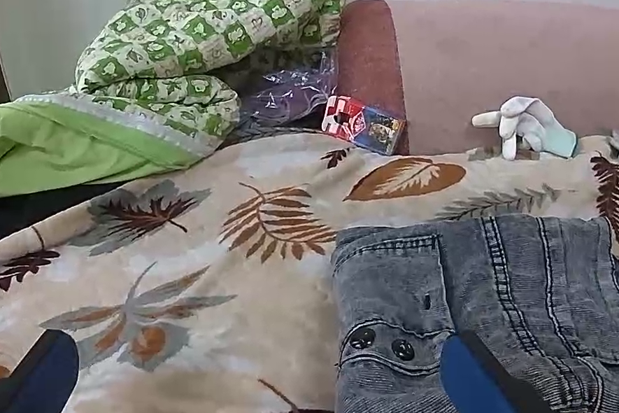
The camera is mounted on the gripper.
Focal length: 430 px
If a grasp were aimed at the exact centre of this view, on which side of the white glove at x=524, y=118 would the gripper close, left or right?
Left.

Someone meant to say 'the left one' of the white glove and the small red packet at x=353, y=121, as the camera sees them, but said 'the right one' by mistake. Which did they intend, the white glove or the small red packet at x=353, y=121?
The small red packet.

